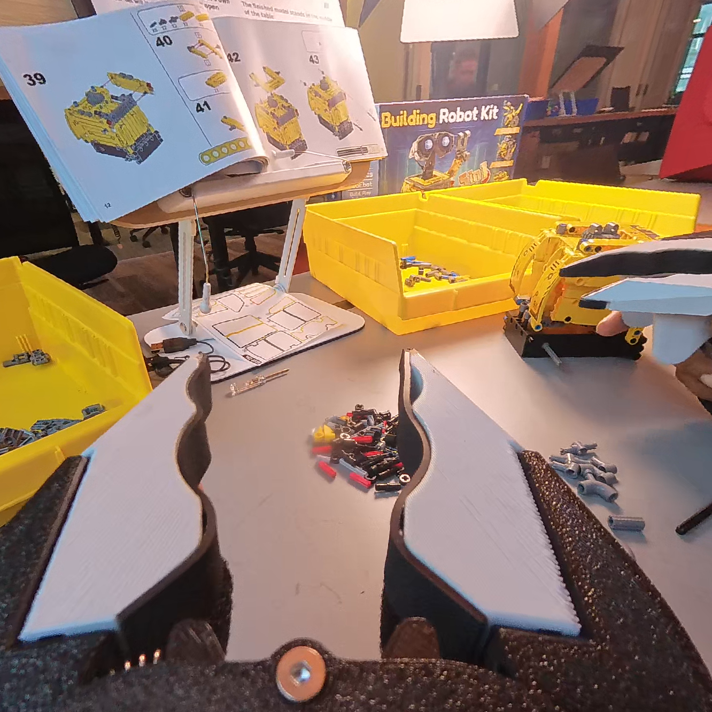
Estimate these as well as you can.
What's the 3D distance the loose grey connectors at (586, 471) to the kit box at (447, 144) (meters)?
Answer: Best guess: 0.603 m.
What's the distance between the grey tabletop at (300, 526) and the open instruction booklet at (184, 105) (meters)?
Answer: Approximately 0.315 m.
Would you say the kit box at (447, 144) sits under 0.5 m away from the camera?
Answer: no
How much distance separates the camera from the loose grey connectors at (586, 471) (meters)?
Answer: Approximately 0.289 m.
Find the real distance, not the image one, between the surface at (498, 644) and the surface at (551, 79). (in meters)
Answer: About 4.944 m.
